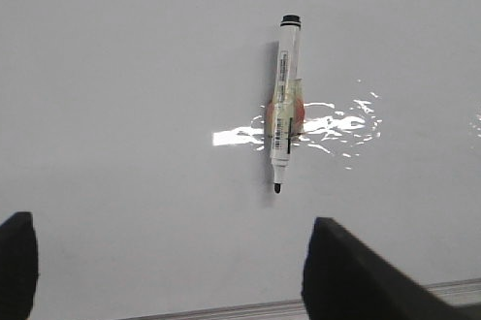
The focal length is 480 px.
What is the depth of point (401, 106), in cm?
38.6
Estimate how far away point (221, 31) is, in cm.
39.5
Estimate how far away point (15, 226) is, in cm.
10.2
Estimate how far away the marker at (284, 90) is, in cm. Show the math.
Real size: about 13.7 cm
Edges: (277, 192), (290, 14)
Size in the image = sqrt((290 - 277)^2 + (192 - 14)^2) = 178 px
Distance from the camera = focal length * real size / size in the image = 480 * 13.7 / 178 = 36.9 cm
